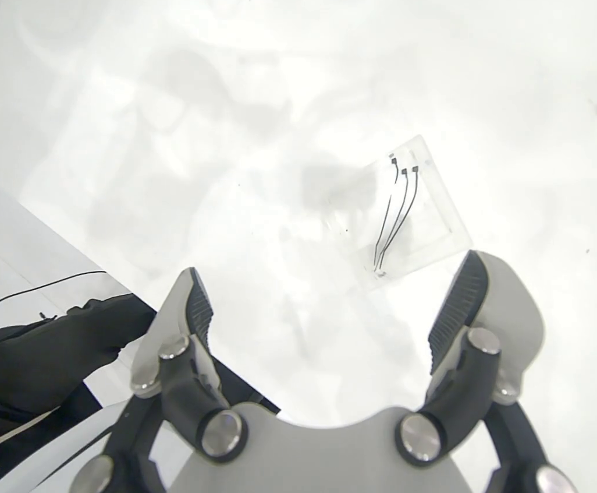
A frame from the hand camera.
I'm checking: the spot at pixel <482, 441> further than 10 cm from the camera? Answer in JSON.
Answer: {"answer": true}
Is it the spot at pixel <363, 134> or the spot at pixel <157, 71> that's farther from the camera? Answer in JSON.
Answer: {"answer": "spot at pixel <157, 71>"}
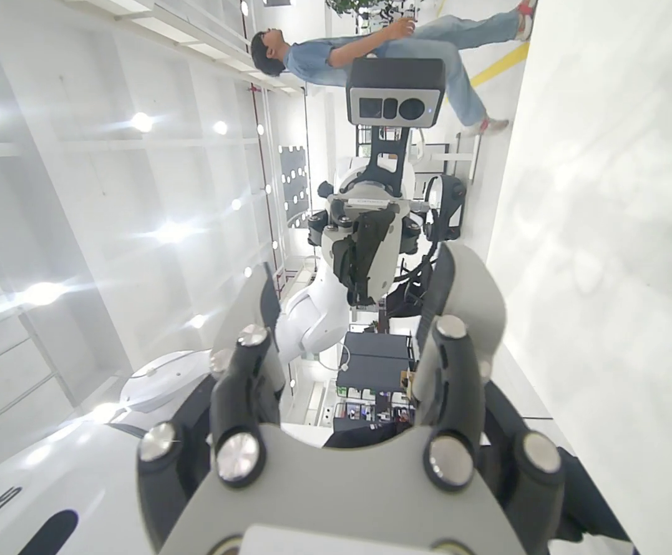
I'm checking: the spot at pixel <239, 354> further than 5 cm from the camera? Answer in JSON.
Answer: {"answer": true}
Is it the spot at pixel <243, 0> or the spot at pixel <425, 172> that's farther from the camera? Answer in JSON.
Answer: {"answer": "spot at pixel <243, 0>"}
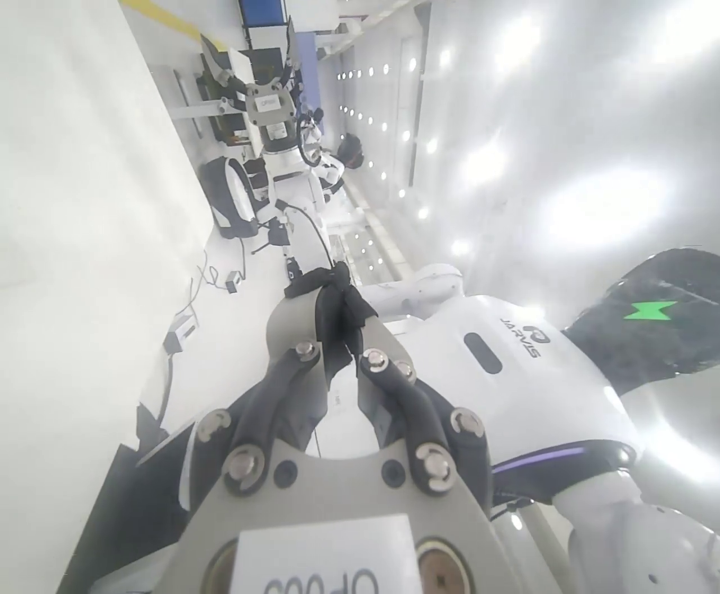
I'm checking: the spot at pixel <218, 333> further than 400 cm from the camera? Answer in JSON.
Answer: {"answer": false}
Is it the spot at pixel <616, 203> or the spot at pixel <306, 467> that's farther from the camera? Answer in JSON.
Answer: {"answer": "spot at pixel <616, 203>"}
